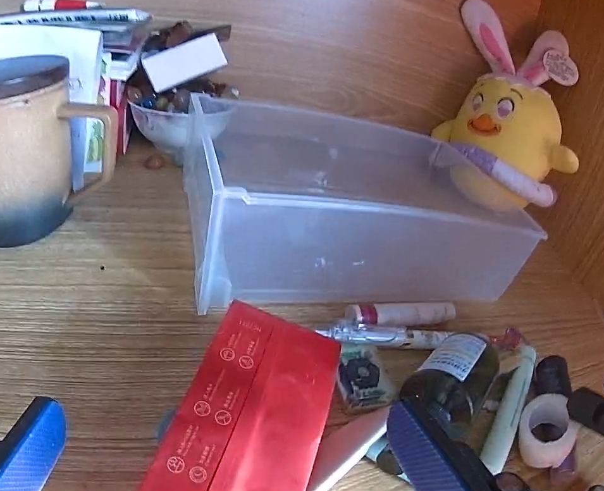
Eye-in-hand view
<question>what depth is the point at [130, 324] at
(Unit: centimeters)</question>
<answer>Maybe 18.9cm.</answer>
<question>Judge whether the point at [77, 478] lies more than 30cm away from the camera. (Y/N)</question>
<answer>N</answer>
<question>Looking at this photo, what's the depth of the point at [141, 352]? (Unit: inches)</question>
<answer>It's 7.0in away.</answer>
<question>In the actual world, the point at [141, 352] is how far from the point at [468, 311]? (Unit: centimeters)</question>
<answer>My estimate is 23.6cm.</answer>
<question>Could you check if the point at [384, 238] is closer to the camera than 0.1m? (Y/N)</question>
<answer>N</answer>
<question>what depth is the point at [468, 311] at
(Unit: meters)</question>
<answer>Somewhere near 0.282m.</answer>
